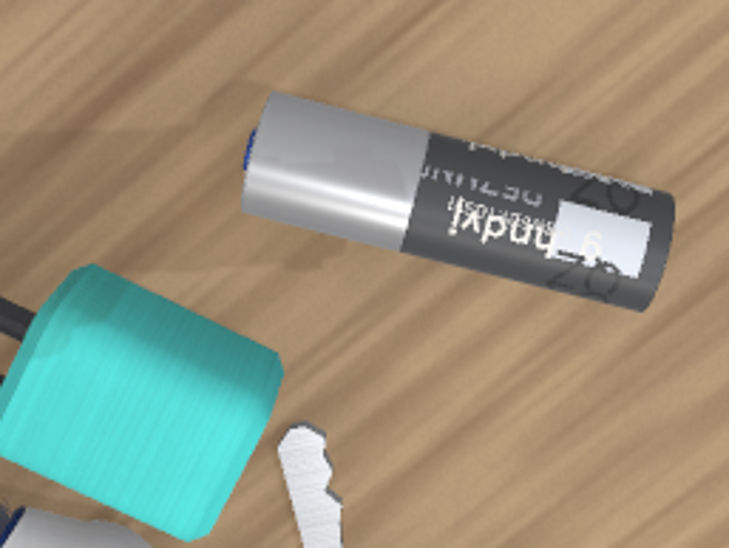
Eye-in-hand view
Q: Could you tell me how far apart the plug at (120, 396) and the battery at (458, 203) really are?
[a] 4.2 inches
[b] 2.5 inches
A: b
Q: What's the camera's distance to the plug at (120, 396)?
[a] 9.3 inches
[b] 19.8 inches
[c] 42.0 inches
A: a
Q: Distance of the battery at (458, 203) from the lens?
[a] 3.0 inches
[b] 9.1 inches
[c] 15.8 inches
[d] 5.2 inches
A: b
Q: The spot at pixel (443, 7) is how far from the camera?
[a] 9.5 inches
[b] 18.1 inches
[c] 65.6 inches
[d] 34.5 inches
A: a
